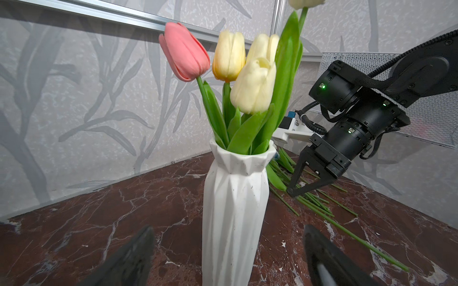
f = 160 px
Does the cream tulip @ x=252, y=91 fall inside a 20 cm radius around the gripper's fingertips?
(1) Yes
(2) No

(1)

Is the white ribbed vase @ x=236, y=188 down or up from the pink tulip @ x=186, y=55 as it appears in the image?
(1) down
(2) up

(1)

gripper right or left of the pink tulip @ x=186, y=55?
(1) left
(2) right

(2)

